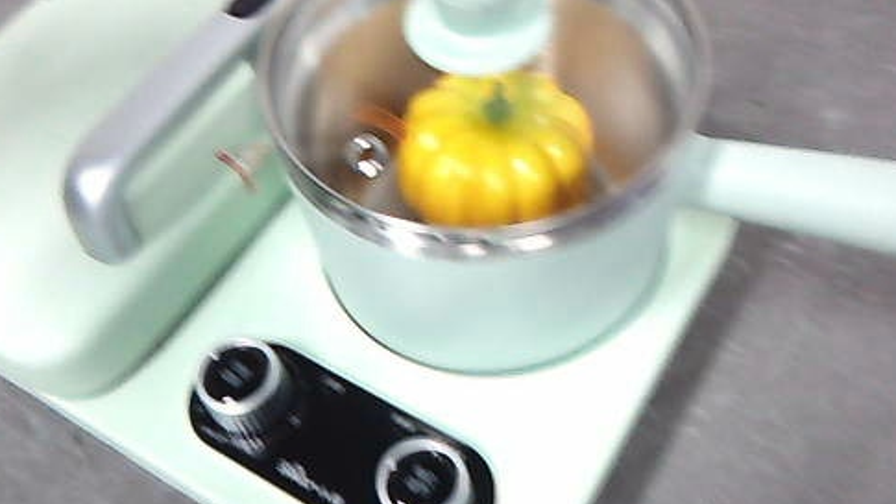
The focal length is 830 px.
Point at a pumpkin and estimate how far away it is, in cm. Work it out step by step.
Position in the image: (496, 148)
Endpoints: (399, 153), (591, 144)
Size in the image = sqrt((591 - 399)^2 + (153 - 144)^2) = 192 px
True size ≈ 7.8 cm
Distance from the camera = focal length * true size / size in the image = 830 * 7.8 / 192 = 33.7 cm
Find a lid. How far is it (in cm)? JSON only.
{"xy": [405, 102], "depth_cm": 35.7}
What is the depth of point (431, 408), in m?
0.329
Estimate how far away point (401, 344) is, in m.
0.333
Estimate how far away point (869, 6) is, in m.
0.500
